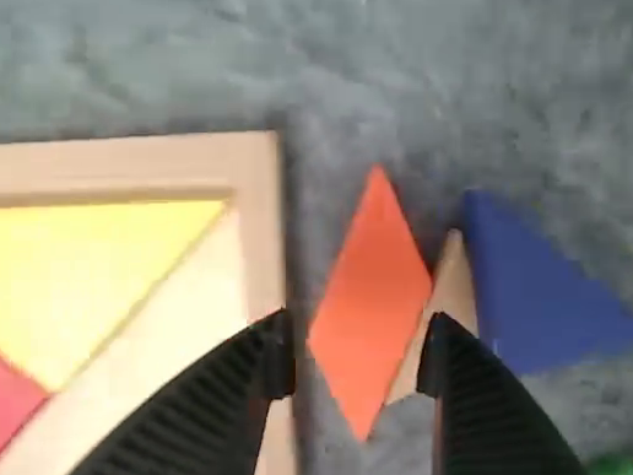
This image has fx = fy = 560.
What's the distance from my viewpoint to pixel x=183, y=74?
roughly 14.1 centimetres
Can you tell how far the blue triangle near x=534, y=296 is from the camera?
roughly 13.6 centimetres
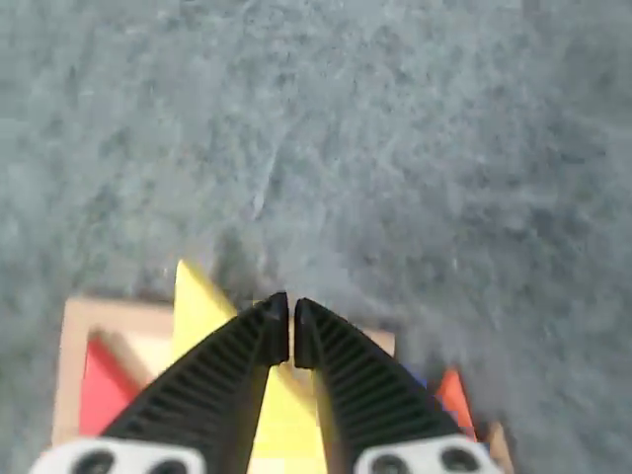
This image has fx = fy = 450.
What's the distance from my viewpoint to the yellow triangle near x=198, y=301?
roughly 16.3 centimetres
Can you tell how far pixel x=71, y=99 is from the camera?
roughly 17.8 centimetres
